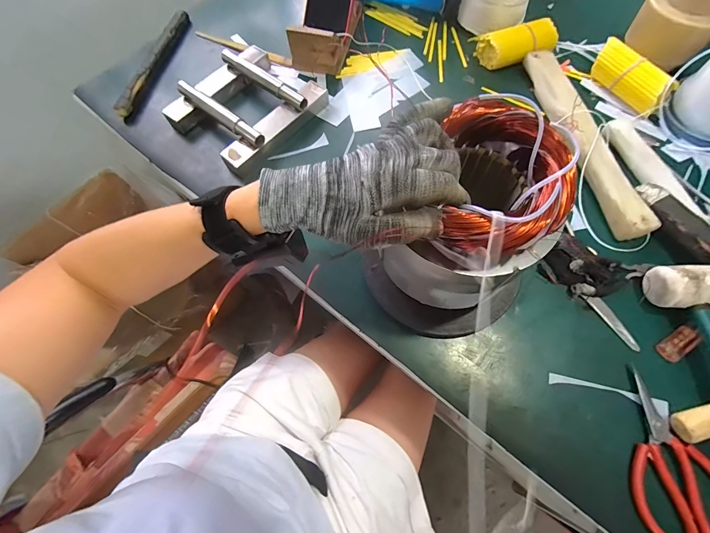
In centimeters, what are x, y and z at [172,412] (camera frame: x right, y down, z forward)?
(-30.1, 24.1, 52.8)

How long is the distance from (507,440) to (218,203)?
369 millimetres

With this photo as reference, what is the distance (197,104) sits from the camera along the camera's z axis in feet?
1.575

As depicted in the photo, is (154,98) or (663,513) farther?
(154,98)

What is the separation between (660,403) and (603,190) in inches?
10.26

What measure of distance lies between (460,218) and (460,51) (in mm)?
493

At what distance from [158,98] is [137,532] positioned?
617 millimetres

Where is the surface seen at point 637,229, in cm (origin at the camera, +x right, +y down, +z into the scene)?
(34.8, -4.6, 39.5)

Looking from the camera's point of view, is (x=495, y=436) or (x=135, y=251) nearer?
(x=135, y=251)

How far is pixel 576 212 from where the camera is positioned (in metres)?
0.429

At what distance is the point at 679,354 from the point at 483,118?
1.129ft

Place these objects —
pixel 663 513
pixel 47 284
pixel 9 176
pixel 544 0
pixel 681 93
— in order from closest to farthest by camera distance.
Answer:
pixel 47 284 → pixel 663 513 → pixel 681 93 → pixel 544 0 → pixel 9 176

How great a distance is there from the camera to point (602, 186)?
42.5cm

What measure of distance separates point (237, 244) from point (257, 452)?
0.278m

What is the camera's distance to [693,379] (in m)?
0.348

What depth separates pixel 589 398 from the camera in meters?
0.349

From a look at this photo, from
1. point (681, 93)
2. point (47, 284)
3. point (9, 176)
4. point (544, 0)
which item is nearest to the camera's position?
point (47, 284)

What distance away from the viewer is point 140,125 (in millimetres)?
521

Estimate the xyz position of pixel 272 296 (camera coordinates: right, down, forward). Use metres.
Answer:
(-0.285, 0.104, 1.114)

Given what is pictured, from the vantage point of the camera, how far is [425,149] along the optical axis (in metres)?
0.230

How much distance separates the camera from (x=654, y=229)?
391 mm

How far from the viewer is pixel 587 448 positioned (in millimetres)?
328

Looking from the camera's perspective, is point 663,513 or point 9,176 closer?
point 663,513
